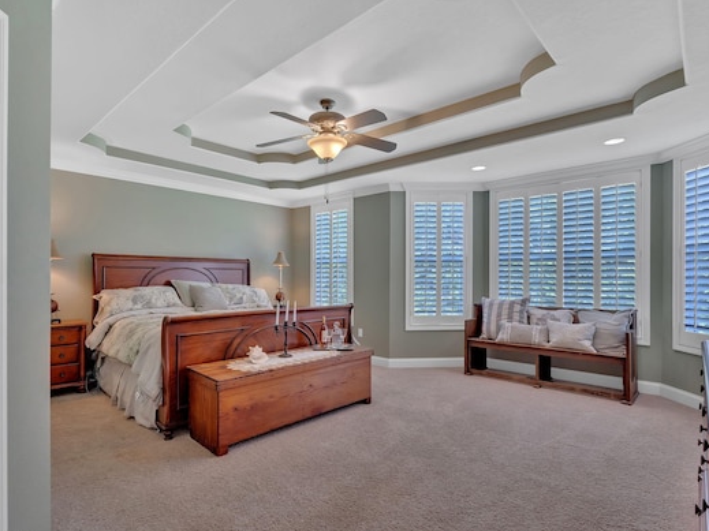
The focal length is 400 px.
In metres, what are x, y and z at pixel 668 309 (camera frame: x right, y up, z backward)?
(3.21, -0.45, -4.16)

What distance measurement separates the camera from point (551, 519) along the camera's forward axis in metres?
2.04

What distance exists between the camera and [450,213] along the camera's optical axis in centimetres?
552

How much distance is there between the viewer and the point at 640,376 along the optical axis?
436 centimetres

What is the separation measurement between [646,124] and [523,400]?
105 inches

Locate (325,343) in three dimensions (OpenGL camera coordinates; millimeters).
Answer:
(-285, -761, -3855)

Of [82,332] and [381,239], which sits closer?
[82,332]

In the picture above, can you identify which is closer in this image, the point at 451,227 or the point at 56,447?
the point at 56,447

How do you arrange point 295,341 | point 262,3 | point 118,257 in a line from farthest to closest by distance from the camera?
point 118,257 → point 295,341 → point 262,3

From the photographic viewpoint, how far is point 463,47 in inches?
98.4

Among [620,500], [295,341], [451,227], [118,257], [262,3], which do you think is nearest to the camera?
[262,3]

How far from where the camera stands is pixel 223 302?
4955 millimetres

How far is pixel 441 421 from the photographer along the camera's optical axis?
11.2 ft

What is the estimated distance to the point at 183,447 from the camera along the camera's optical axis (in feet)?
9.26

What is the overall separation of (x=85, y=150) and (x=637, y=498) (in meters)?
5.20

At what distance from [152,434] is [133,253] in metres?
2.63

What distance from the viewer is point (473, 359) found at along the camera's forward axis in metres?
5.10

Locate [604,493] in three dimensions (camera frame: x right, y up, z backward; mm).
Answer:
(1424, -1305, -2285)

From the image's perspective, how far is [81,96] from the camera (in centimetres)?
271

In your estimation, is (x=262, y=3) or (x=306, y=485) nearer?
(x=262, y=3)

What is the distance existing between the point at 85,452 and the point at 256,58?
2.82 m

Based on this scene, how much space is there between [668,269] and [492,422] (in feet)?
8.34

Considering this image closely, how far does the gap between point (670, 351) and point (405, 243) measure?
3114 mm
